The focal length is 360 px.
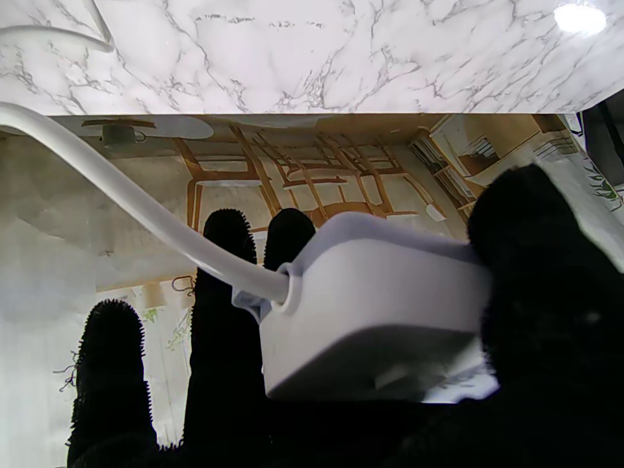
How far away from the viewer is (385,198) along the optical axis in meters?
0.810

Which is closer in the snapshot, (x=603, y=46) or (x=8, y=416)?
(x=8, y=416)

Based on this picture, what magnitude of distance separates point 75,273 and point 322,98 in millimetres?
442

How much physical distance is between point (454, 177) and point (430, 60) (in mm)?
601

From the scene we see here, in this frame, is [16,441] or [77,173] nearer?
[16,441]

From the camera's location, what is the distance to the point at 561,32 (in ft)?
1.475

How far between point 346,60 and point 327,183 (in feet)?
1.244

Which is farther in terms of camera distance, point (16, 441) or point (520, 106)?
point (520, 106)

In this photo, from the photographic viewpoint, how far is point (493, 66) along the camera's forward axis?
1.608 ft

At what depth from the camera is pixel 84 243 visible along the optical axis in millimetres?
549

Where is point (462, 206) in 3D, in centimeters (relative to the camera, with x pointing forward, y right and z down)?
(90.8, 38.1, -7.0)

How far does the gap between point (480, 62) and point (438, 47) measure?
3.52 inches

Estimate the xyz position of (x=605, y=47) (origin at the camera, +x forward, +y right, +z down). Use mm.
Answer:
(509, 418, -265)

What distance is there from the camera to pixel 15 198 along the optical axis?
0.548 meters

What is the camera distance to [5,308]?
0.478m

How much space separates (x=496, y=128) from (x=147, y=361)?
1.197 metres

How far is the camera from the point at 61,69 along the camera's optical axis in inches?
12.54

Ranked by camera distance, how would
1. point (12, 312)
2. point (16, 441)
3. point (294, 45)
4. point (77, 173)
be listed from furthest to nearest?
point (77, 173)
point (12, 312)
point (16, 441)
point (294, 45)

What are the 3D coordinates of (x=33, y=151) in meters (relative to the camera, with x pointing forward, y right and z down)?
(0.594, -0.475, -0.140)

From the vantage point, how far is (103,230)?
56.7 cm

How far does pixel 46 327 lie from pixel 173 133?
418 mm

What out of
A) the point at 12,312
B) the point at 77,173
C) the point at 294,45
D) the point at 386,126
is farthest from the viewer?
the point at 386,126

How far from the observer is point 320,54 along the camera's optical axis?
0.386 m
